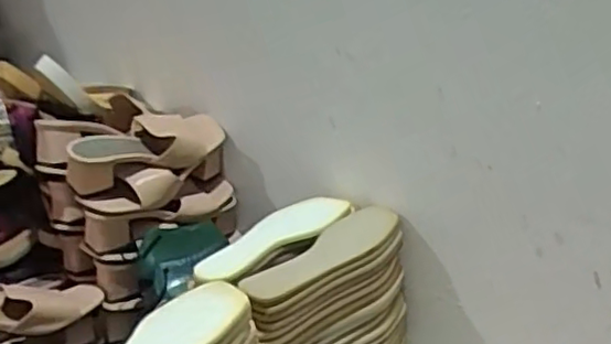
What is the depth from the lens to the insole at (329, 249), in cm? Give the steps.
Opposite edges: (246, 293), (397, 213)
Real span across the line of sight ≈ 20.0 cm
Apparent span = √((397 − 246)² + (293 − 213)²) = 171 px
Focal length ≈ 670 px
Depth = focal length × real span ÷ apparent span = 670 × 20.0 ÷ 171 = 78.4 cm
